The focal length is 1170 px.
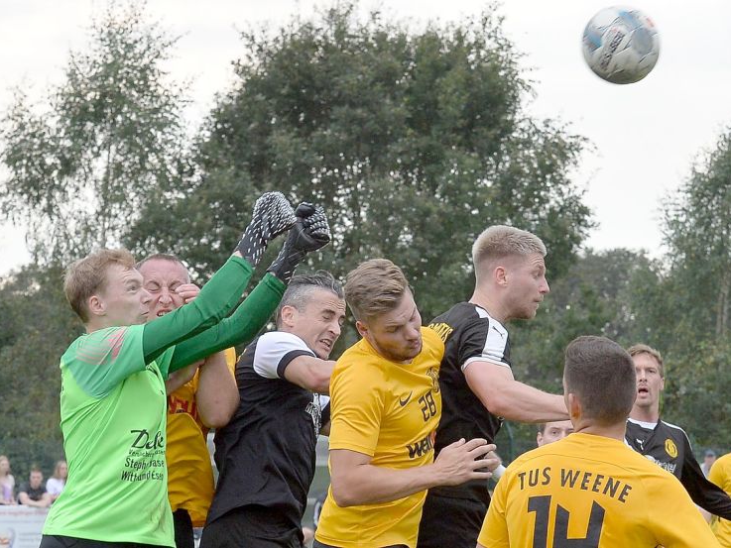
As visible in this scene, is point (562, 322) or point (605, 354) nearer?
point (605, 354)

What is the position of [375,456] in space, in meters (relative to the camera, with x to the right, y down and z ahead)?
(0.04, 0.71, 4.56)

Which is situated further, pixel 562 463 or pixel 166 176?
pixel 166 176

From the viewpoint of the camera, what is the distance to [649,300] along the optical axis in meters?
39.5

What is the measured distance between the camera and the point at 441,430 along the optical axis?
5.18 meters

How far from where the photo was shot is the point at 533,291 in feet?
17.5

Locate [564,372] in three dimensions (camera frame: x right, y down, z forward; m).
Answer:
(0.67, 0.33, 3.95)

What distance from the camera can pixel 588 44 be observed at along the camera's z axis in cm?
819

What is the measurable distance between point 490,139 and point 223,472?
25.9 metres

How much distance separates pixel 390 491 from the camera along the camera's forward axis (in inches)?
171

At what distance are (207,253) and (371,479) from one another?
24.7 meters

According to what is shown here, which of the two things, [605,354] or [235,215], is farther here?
[235,215]

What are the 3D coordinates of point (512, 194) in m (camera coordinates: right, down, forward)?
(3.73, -2.02, 29.73)

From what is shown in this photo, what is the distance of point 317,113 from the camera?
30.7 metres

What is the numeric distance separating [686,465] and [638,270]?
34416 mm

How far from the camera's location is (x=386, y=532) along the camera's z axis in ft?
15.2

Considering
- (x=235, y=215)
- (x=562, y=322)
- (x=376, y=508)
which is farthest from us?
(x=562, y=322)

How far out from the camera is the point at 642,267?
41.9m

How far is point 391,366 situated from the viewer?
4562 mm

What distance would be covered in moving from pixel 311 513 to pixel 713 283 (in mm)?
27823

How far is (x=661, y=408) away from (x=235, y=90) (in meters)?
15.8

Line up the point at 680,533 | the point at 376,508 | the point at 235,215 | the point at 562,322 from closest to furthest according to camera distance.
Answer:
the point at 680,533 < the point at 376,508 < the point at 235,215 < the point at 562,322

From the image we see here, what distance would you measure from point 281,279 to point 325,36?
2702 centimetres
